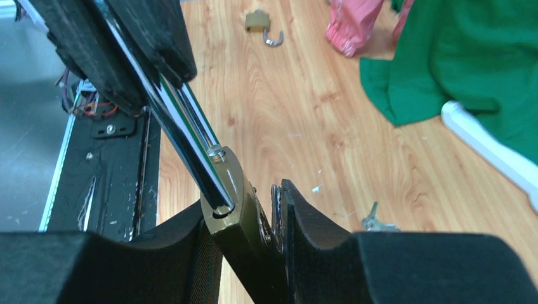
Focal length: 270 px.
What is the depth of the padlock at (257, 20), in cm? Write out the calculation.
Physical size ≈ 4.7 cm
Edge pixels: (245, 20), (269, 20)
Size in pixels = 269 − 245 = 24 px
Distance = focal length × physical size ÷ size in pixels = 270 × 4.7 ÷ 24 = 52.9 cm
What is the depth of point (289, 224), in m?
0.107
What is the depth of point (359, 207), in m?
0.370
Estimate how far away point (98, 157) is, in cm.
41.6
